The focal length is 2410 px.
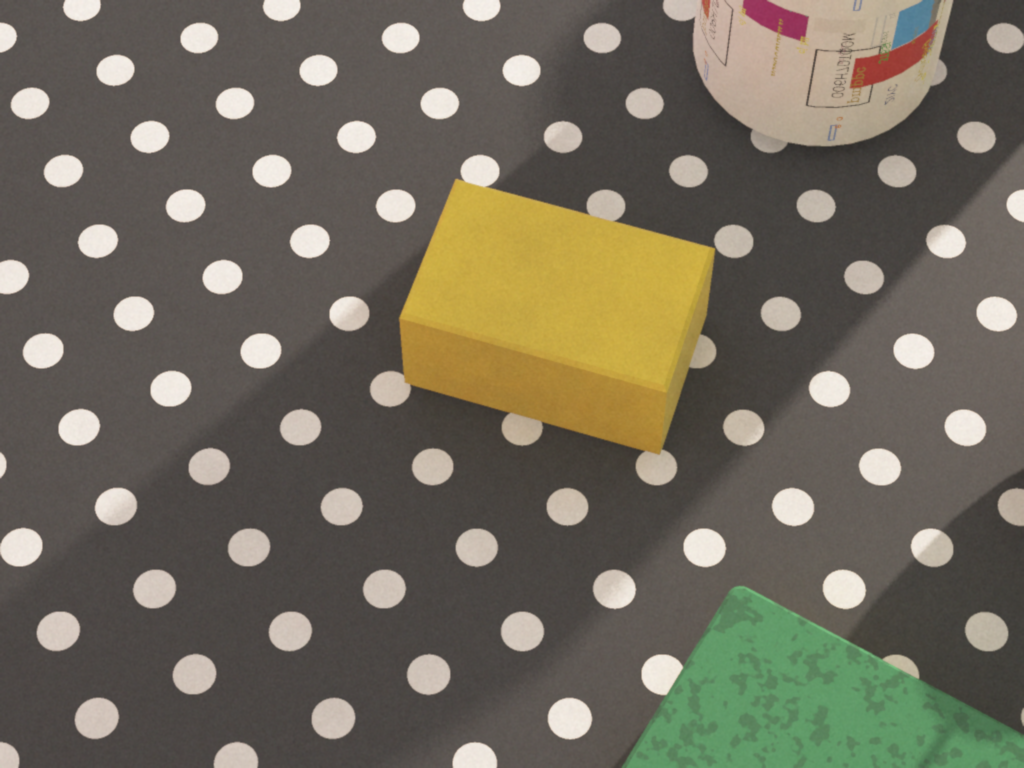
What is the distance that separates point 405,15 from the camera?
662mm

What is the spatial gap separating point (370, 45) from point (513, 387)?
122 millimetres

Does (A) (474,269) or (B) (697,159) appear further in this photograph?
(B) (697,159)

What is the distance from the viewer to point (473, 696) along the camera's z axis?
56.4 cm

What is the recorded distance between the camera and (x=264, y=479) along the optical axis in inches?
23.30

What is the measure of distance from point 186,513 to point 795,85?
187 mm

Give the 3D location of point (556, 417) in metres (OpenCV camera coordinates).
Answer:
(0.011, 0.008, 0.594)

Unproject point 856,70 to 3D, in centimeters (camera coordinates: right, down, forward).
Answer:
(8.6, -7.9, 60.6)

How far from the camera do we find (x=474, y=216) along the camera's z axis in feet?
1.935

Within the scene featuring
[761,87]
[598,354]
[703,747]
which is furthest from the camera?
[761,87]

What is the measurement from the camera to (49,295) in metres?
0.618

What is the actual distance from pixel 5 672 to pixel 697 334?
187 millimetres

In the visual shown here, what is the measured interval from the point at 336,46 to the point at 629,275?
12.6cm

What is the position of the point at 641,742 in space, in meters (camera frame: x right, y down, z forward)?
(0.028, 0.079, 0.529)

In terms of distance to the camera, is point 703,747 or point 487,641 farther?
point 487,641

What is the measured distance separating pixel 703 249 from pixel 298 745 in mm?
153

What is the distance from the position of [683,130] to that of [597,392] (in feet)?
0.326

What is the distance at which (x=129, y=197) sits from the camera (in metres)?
0.633

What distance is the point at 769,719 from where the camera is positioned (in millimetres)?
532

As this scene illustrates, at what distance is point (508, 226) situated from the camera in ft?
1.930

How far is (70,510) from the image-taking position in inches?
23.14

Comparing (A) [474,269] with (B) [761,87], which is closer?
(A) [474,269]

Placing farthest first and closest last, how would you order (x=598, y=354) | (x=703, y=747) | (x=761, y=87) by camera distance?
(x=761, y=87)
(x=598, y=354)
(x=703, y=747)
